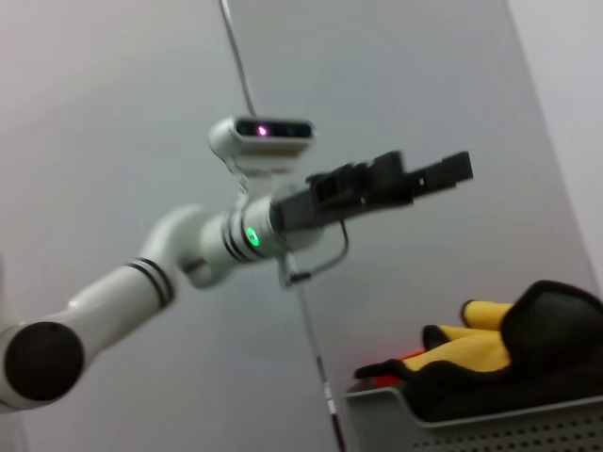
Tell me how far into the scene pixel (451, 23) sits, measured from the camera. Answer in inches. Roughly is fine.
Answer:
about 30 inches
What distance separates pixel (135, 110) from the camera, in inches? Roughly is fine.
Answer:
about 30 inches
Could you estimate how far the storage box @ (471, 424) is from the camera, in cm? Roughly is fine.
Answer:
about 49 centimeters
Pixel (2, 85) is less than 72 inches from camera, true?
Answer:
yes
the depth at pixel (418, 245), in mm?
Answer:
about 709 millimeters
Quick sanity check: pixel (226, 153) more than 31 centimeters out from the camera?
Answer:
yes
